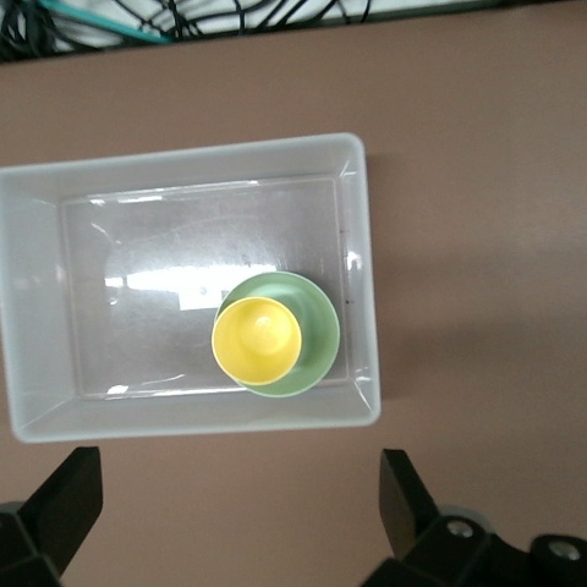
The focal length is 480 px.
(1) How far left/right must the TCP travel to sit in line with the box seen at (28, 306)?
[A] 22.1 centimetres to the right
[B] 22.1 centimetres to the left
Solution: [B]
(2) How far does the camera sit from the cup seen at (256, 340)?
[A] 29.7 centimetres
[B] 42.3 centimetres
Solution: [B]
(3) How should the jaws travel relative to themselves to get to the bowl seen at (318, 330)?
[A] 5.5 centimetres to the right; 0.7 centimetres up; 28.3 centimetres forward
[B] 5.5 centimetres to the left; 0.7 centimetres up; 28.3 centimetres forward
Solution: [A]
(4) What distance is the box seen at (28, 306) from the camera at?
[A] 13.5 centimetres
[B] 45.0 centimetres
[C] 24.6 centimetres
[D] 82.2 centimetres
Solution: [B]
